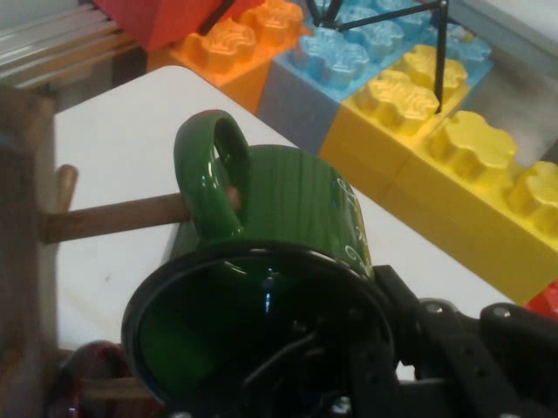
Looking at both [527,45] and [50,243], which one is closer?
[50,243]

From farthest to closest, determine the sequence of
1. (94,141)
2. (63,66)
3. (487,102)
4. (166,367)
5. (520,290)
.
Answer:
(487,102) → (520,290) → (63,66) → (94,141) → (166,367)

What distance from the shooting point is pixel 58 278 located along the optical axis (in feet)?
1.498

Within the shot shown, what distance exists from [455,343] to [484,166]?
88.5 centimetres

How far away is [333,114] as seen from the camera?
1047 mm

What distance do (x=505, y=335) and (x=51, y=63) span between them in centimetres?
85.9

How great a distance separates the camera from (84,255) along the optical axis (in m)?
0.481

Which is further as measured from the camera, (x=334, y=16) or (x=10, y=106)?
(x=334, y=16)

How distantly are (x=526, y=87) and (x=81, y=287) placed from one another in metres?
2.854

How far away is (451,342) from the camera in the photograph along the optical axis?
0.118 meters

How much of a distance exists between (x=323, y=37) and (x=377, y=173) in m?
0.303

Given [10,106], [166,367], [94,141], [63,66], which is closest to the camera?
[10,106]

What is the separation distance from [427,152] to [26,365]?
880 mm

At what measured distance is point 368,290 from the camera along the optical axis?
0.471 feet

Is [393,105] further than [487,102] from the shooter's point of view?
No

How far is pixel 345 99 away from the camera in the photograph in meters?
1.039

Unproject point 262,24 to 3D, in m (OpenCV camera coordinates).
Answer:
(-0.033, -0.364, 1.049)

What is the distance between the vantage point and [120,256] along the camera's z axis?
1.620 feet

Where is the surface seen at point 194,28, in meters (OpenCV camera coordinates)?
(-0.152, -0.323, 0.950)

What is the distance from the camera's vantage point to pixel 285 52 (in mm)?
1080

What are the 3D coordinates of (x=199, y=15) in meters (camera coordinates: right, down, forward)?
(-0.141, -0.340, 0.933)

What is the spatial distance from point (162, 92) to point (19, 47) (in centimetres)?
28.6

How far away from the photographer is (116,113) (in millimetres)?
643
